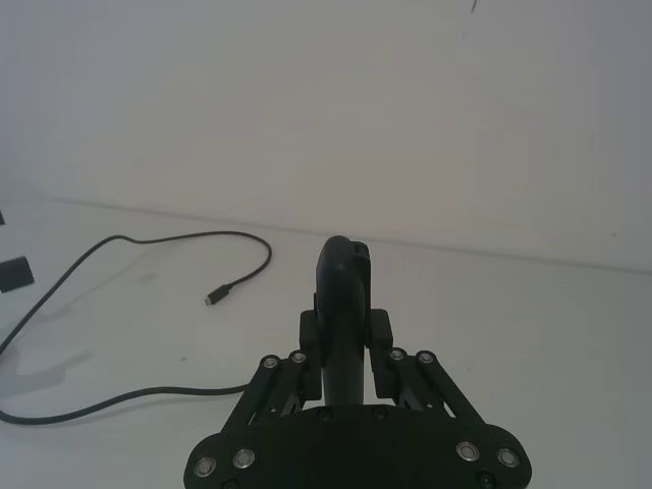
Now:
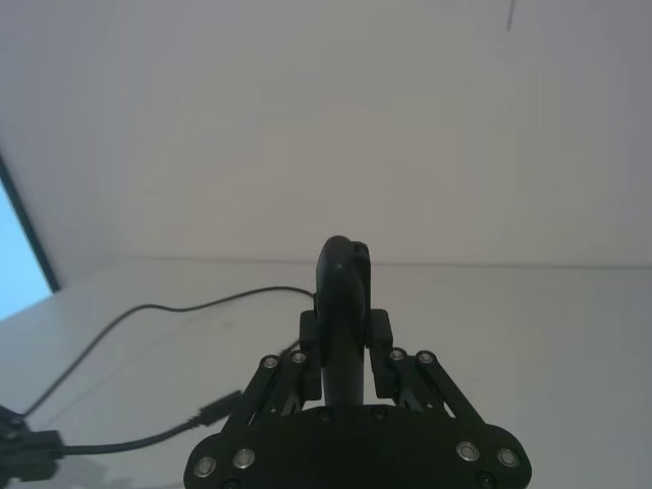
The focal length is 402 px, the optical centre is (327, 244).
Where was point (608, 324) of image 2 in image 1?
[526, 308]
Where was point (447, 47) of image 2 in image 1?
[415, 15]
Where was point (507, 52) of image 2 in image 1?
[472, 31]
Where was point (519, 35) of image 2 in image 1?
[485, 15]
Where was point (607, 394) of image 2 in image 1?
[517, 370]
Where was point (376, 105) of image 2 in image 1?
[335, 65]
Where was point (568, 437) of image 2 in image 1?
[479, 406]
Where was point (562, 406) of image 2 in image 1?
[477, 379]
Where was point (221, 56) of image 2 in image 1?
out of view
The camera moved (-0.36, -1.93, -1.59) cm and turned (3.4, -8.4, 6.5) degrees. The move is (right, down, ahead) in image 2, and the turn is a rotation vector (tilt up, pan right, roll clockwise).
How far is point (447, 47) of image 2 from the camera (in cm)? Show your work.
In image 1: (415, 15)
Lens distortion: small
With the camera's turn undone = (415, 15) rotated by (-3.4, 8.4, -6.5) degrees = (449, 26)
Parallax in y = 26 − 47 = -21 px
Pixels from centre = 26 − 244 = -218 px
Depth = (focal length × move down − pixels from centre × move ahead) ÷ parallax = (402 × (-1.93) − (-218) × (-1.59)) ÷ (-21) = (-775.86 − 346.62) ÷ (-21) = -1122.48 ÷ (-21) = 53.5 cm
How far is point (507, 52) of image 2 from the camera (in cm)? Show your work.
In image 1: (472, 31)
Lens distortion: small
With the camera's turn undone = (472, 31) rotated by (-3.4, 8.4, -6.5) degrees = (512, 30)
Parallax in y = 30 − 52 = -22 px
Pixels from centre = 30 − 244 = -214 px
Depth = (focal length × move down − pixels from centre × move ahead) ÷ parallax = (402 × (-1.93) − (-214) × (-1.59)) ÷ (-22) = (-775.86 − 340.26) ÷ (-22) = -1116.12 ÷ (-22) = 50.7 cm
